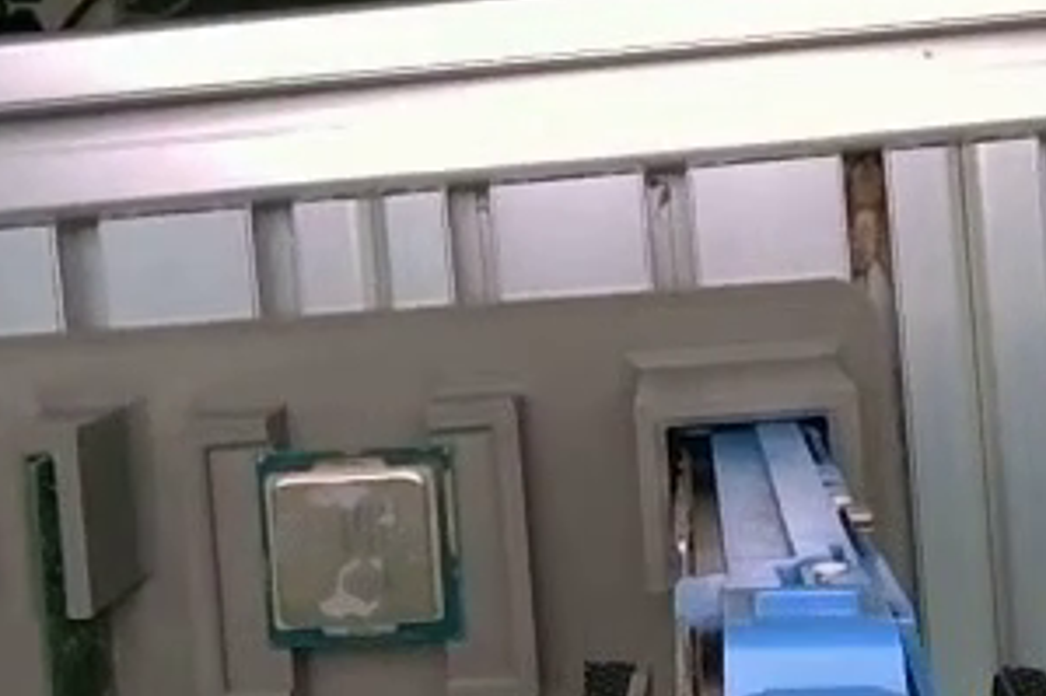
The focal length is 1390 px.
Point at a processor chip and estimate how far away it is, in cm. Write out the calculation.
Position in the image: (362, 571)
Opposite edges: (355, 456), (363, 641)
Size in pixels = sqrt((363 - 355)^2 + (641 - 456)^2) = 185 px
Real size: about 3.6 cm
Distance = focal length * real size / size in pixels = 1390 * 3.6 / 185 = 27.0 cm
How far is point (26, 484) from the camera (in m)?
0.248
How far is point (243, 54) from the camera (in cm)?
27.8
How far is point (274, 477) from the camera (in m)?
0.261
